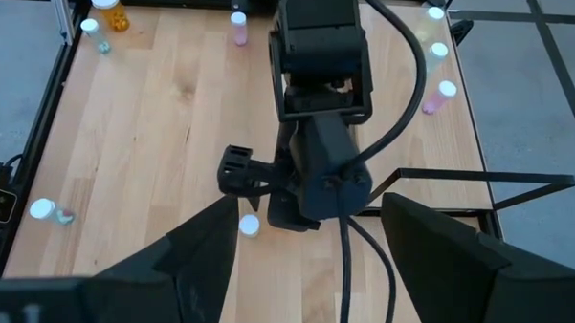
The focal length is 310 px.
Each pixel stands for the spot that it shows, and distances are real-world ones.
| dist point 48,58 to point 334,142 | 177 centimetres. |
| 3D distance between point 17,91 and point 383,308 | 175 centimetres. |
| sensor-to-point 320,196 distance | 24 centimetres. |
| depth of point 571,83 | 166 centimetres. |
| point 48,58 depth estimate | 145 centimetres. |
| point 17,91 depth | 138 centimetres. |
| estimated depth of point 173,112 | 54 centimetres. |
